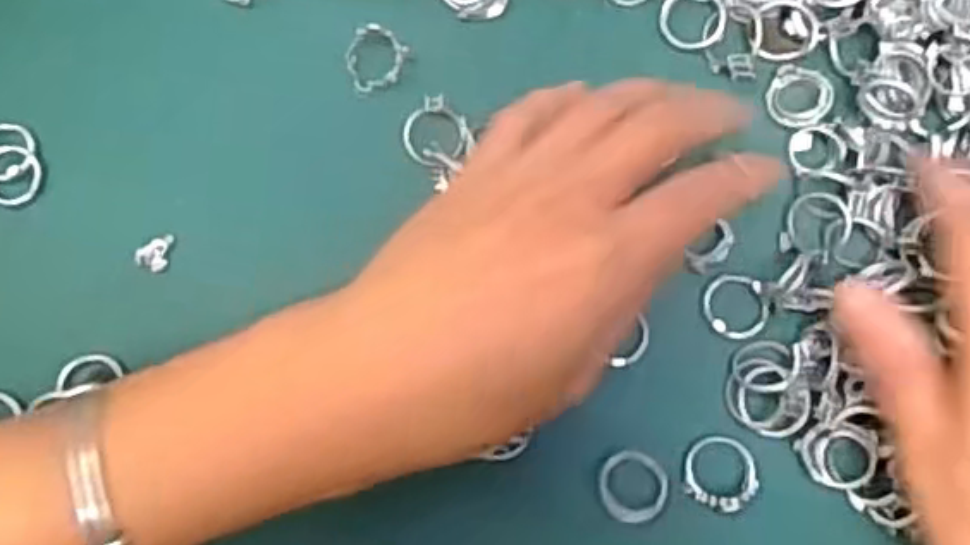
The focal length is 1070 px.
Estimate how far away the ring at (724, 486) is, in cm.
32.9
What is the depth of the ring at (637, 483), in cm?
32.8
